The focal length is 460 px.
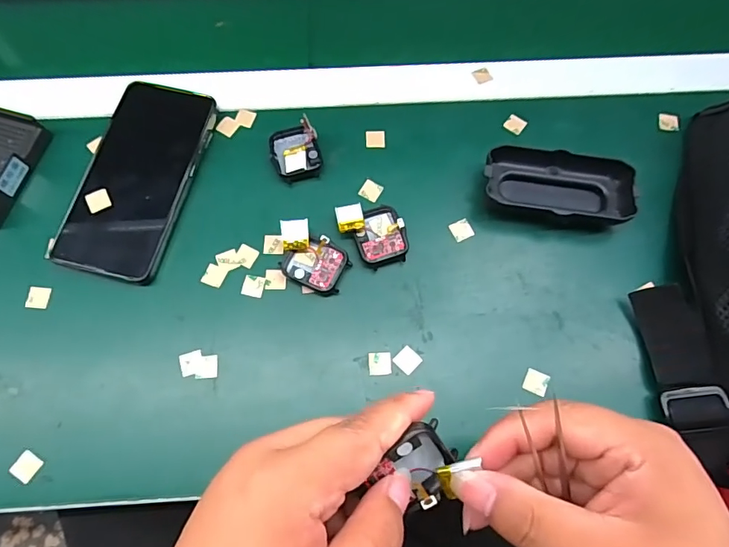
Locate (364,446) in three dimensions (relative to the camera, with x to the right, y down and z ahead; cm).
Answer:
(0.0, 6.8, 18.1)

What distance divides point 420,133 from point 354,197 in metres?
0.083

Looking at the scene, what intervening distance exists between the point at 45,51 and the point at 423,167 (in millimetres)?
863

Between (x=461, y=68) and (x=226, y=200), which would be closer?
(x=226, y=200)

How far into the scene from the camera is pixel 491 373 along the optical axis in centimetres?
32.7

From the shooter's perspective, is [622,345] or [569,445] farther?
[622,345]

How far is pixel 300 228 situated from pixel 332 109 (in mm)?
123

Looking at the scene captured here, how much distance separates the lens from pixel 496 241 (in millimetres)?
357

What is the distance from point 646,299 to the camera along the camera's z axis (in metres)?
0.324

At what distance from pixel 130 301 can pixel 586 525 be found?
312 millimetres

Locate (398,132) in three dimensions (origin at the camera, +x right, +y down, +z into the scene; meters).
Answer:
(0.028, -0.119, 0.386)

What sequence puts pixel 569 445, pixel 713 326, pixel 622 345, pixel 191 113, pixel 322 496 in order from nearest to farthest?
1. pixel 322 496
2. pixel 569 445
3. pixel 713 326
4. pixel 622 345
5. pixel 191 113

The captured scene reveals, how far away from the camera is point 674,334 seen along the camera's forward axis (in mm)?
313

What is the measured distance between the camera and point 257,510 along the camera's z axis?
15.8 cm

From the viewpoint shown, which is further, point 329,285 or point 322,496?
point 329,285

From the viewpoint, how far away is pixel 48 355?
1.075ft

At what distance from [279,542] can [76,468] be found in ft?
0.736

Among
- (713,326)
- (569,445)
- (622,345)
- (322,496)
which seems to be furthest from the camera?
(622,345)

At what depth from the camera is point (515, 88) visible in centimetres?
40.0

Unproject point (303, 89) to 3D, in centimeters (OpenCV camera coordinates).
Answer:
(-5.3, -15.8, 39.6)

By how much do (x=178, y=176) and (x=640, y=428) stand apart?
13.42 inches

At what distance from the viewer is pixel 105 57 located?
35.11 inches

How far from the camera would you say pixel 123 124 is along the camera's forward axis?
0.368 metres
